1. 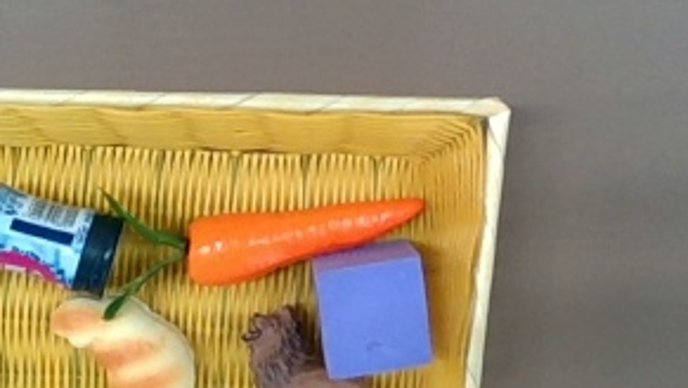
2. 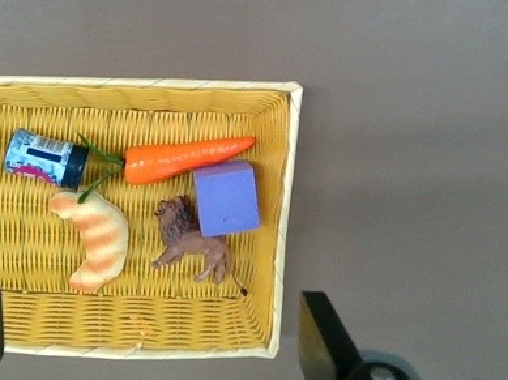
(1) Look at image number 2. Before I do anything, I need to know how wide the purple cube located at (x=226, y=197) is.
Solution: 6.2 centimetres
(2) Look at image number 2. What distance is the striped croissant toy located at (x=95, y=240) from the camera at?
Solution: 53.2 centimetres
